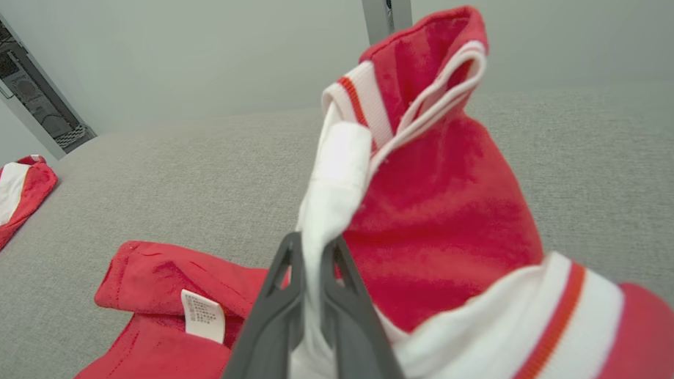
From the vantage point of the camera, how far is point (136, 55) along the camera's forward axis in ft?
2.800

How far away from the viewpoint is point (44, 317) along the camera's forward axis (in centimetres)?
29.2

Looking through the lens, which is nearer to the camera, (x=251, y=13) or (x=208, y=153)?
(x=208, y=153)

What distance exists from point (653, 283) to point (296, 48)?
26.24 inches

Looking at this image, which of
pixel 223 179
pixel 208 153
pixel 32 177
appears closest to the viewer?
pixel 223 179

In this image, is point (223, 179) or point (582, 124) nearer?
point (582, 124)

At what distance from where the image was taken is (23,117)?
81.1 cm

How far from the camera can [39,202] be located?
0.451m

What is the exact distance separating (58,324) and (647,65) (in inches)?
32.08

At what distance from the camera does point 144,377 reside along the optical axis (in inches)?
7.70

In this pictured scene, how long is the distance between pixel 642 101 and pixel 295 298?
37.5 centimetres

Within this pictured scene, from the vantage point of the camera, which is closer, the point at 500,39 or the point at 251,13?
the point at 500,39

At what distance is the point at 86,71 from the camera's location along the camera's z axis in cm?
94.1

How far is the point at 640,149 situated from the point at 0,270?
619 millimetres

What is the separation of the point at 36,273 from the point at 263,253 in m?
0.265

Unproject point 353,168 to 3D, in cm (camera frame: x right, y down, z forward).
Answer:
(0.4, -0.6, 9.8)

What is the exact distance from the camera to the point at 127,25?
2.625 feet

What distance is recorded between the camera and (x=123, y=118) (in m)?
1.035

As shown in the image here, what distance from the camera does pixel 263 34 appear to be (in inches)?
28.54

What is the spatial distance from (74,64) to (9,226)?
72.5cm

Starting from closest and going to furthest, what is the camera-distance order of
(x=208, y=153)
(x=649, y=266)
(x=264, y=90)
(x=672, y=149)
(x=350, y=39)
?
1. (x=649, y=266)
2. (x=672, y=149)
3. (x=208, y=153)
4. (x=350, y=39)
5. (x=264, y=90)

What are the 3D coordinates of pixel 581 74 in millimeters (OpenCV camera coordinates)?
(382, -180, 612)

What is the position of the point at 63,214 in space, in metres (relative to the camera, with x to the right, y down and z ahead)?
(-0.339, 0.030, 0.414)
